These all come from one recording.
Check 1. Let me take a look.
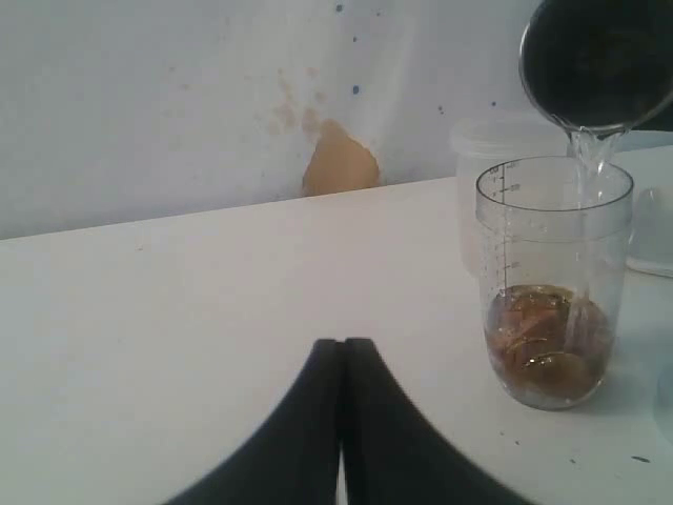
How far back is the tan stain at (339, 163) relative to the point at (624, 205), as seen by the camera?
approx. 18 in

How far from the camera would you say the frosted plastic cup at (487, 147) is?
approx. 16 in

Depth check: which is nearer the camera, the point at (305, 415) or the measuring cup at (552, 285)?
the point at (305, 415)

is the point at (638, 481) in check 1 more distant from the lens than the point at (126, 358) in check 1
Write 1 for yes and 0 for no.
0

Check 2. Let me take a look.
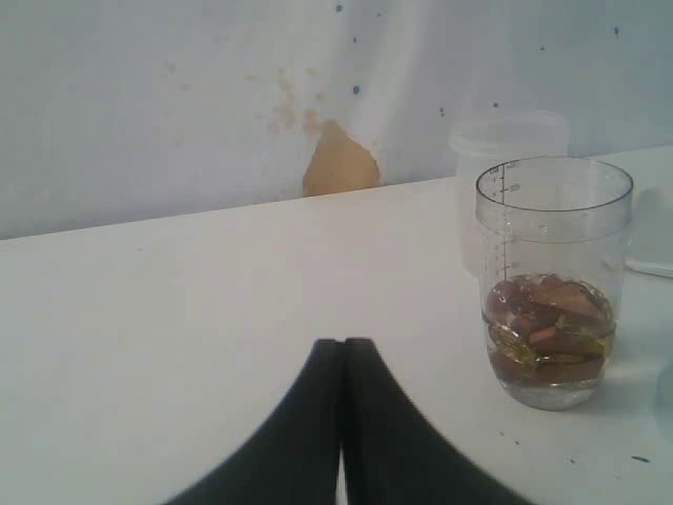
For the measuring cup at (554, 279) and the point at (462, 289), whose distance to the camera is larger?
the point at (462, 289)

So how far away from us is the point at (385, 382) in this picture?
approx. 4 in

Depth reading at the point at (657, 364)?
approx. 15 in

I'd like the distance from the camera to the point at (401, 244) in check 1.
approx. 22 in

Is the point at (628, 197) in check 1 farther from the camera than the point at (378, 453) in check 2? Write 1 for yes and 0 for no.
1

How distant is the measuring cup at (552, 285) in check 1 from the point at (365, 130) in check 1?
approx. 18 in

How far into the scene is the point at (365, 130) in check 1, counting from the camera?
approx. 28 in

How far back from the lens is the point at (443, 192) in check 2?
approx. 27 in

